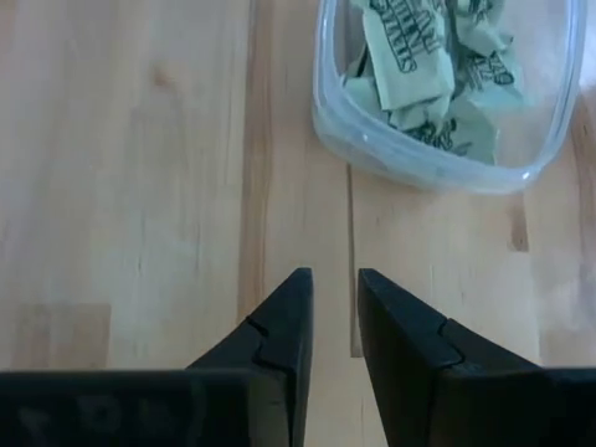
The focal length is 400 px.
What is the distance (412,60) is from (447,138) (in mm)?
34

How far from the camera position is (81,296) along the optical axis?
13.9 cm

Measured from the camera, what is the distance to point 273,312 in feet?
0.260

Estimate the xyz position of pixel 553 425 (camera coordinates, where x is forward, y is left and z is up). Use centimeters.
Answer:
(3.7, -2.4, -1.9)

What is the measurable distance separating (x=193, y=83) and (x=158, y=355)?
0.104 m

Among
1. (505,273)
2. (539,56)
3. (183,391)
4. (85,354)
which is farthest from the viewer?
(539,56)

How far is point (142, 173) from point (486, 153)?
124mm

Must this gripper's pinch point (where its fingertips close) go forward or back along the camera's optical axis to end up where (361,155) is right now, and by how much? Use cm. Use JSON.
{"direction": "forward", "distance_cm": 2.4}

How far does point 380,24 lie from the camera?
0.157 meters

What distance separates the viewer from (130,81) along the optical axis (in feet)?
0.516

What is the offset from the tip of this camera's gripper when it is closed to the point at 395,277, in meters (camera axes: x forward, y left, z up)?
(0.057, -0.027, -0.004)

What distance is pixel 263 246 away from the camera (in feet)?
0.512

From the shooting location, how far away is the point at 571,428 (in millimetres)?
37

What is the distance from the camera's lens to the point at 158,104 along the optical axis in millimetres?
158

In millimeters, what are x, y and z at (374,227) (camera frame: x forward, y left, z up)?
(168, -32, -2)

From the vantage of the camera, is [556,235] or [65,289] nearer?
[65,289]

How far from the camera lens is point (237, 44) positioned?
171 millimetres

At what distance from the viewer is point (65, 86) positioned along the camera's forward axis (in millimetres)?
151

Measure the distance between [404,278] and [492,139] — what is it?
0.063 metres

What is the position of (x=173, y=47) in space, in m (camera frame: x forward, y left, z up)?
(0.164, 0.050, 0.071)

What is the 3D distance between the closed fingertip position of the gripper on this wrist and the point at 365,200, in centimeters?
6.9

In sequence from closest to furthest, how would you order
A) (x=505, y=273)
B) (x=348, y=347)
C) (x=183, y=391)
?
(x=183, y=391) < (x=348, y=347) < (x=505, y=273)

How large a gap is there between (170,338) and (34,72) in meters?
0.110

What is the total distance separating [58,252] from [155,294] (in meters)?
0.035

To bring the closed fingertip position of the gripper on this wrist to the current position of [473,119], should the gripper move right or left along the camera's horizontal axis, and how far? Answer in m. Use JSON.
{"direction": "right", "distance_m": 0.053}

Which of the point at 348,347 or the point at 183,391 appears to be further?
the point at 348,347
